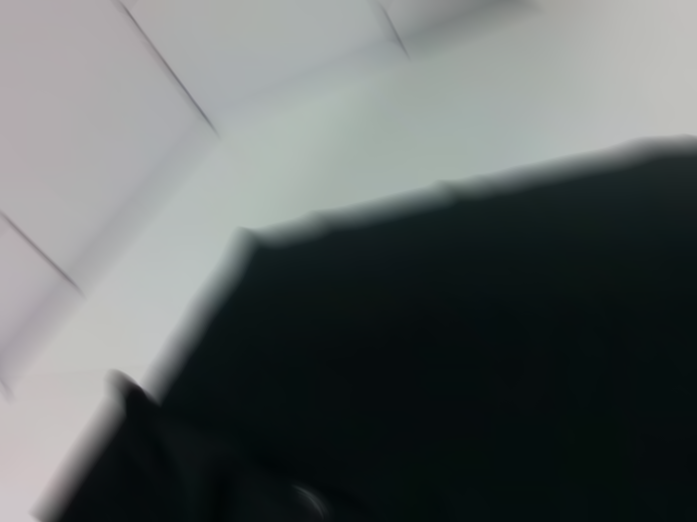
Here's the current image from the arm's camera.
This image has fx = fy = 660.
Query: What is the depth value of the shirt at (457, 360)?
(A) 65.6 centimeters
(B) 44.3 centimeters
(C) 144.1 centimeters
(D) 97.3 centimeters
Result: (B)
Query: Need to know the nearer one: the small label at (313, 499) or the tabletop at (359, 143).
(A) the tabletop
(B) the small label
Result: (B)
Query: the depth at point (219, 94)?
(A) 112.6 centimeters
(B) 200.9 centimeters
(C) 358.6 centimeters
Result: (A)
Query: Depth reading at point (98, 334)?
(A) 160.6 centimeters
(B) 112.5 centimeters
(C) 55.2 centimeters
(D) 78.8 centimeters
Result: (D)
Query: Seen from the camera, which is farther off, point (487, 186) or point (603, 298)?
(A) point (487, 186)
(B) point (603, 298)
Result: (A)
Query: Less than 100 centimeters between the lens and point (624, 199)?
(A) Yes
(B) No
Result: (A)
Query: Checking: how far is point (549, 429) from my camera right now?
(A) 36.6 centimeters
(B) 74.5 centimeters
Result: (A)
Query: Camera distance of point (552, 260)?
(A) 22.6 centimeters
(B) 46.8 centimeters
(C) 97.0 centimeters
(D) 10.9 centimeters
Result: (B)
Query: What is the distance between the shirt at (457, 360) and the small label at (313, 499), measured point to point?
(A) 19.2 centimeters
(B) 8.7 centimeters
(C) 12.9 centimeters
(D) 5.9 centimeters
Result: (C)
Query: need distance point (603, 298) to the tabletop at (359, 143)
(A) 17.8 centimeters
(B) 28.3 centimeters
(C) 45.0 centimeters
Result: (C)
